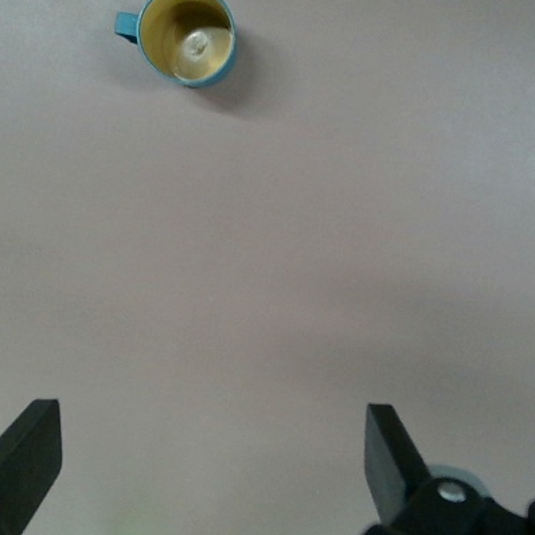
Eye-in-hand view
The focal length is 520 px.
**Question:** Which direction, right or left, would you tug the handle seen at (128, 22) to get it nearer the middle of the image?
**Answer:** right

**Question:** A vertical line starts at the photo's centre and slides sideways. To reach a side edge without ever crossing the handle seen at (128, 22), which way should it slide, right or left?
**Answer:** right

